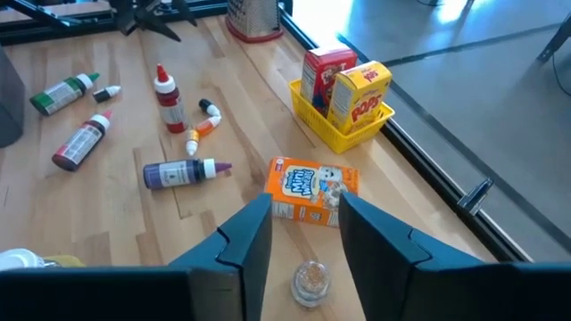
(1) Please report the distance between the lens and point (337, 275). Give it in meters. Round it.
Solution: 0.35 m.
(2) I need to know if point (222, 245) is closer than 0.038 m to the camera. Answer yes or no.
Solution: No.
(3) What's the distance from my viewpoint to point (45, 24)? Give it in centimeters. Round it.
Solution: 65 cm.
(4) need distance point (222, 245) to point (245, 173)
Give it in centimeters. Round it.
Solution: 38 cm.
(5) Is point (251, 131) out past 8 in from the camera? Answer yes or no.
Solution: Yes.
